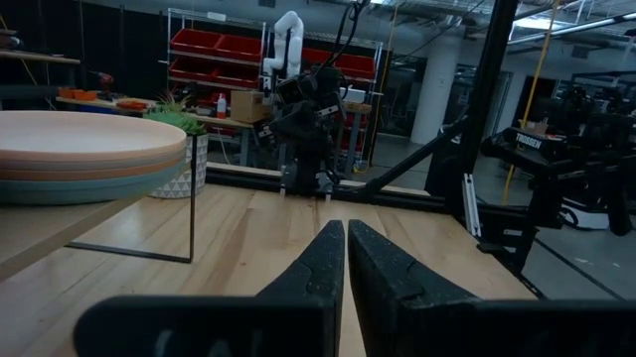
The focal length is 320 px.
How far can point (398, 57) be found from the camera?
466.7cm

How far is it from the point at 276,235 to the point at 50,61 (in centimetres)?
398.9

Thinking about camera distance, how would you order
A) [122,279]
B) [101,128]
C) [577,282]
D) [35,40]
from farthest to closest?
[35,40], [577,282], [122,279], [101,128]

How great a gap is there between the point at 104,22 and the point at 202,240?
4.099 m

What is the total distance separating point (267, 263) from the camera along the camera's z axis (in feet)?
1.545

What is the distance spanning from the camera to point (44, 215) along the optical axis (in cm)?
22.2

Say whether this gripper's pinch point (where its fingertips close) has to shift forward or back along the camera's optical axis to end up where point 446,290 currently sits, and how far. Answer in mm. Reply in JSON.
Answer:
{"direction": "back", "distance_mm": 48}

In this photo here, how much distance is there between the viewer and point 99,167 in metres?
0.235

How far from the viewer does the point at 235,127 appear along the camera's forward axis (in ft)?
8.862

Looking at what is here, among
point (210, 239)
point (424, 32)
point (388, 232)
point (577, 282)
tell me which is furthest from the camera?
point (424, 32)

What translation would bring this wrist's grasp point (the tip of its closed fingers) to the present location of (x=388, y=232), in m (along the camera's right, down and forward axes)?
(0.126, 0.082, 0.539)

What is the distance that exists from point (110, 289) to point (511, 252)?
35.59 inches

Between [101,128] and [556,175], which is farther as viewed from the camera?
[556,175]

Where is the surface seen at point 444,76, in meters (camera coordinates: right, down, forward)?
(1.833, -1.559, 4.722)

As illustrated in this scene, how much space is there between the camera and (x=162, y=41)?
11.869 ft

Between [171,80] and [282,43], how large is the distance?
1606 mm

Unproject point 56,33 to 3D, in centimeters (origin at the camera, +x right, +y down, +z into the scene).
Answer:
(-275.9, -156.2, 332.7)

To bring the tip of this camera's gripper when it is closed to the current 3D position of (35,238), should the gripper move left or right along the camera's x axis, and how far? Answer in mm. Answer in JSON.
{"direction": "left", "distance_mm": 185}

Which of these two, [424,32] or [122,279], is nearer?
[122,279]

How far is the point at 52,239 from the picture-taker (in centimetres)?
20.1

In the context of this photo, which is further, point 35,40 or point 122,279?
point 35,40

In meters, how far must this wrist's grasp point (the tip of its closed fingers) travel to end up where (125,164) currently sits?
0.215

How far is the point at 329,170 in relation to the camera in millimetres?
796

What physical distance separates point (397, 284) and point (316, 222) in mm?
581

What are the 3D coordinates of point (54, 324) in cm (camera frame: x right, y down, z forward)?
(-26.0, 14.0, 31.2)

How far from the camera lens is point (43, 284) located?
0.361 m

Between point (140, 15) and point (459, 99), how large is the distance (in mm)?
4314
